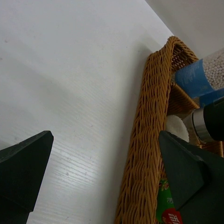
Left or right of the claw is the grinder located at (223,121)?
Easy: right.
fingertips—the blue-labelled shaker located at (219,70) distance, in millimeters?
I'd put it at 221 millimetres.
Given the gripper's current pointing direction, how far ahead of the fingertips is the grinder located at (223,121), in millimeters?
Approx. 46 millimetres.
